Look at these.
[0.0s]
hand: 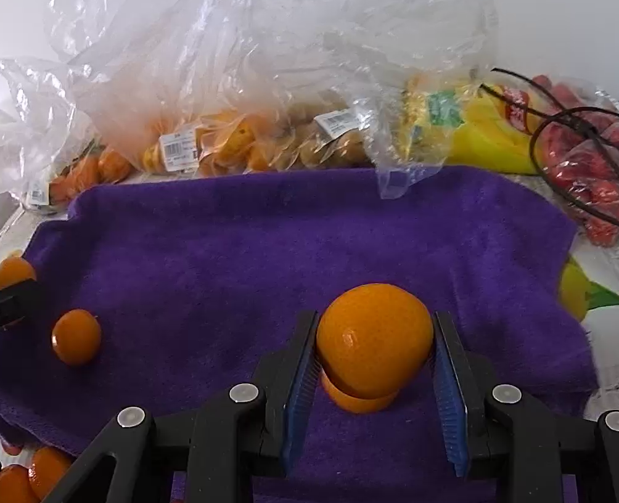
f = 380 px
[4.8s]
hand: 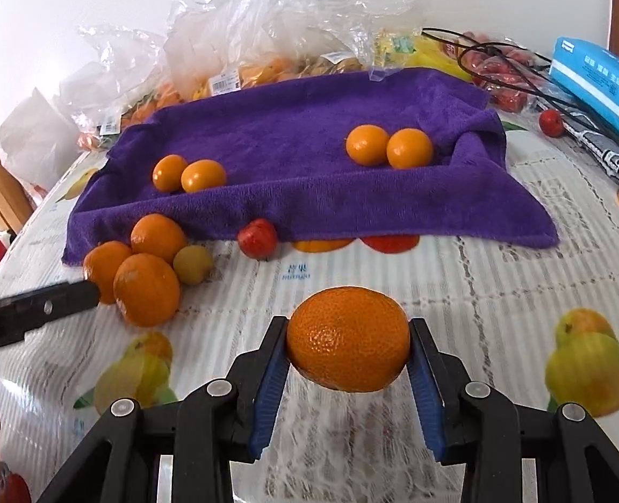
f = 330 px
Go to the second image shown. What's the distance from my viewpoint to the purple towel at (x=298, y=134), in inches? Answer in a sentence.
I'd estimate 11.9 inches.
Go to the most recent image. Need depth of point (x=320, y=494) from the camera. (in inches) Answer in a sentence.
The camera is 4.2 inches from point (x=320, y=494).
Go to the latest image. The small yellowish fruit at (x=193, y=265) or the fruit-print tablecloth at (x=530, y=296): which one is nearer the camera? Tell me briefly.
the fruit-print tablecloth
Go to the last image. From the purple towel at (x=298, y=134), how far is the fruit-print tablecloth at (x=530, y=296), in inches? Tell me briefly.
9.6 inches
